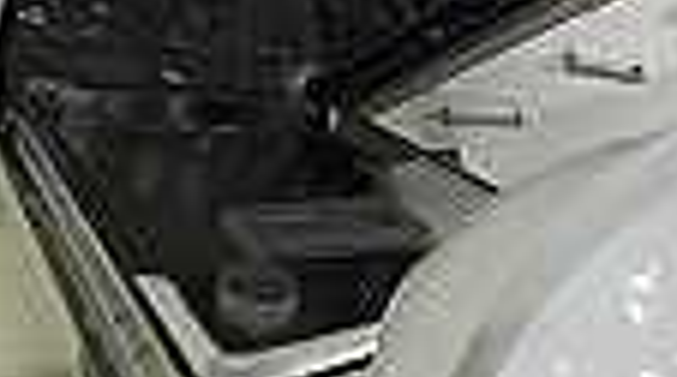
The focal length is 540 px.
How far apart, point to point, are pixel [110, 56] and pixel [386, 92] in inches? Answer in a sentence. I'd say 18 inches.
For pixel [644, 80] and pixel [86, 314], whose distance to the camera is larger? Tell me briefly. Pixel [644, 80].
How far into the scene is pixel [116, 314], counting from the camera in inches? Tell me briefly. Somewhere near 13 inches.
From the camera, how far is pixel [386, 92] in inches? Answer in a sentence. The depth is 37 inches.
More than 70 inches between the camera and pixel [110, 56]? no
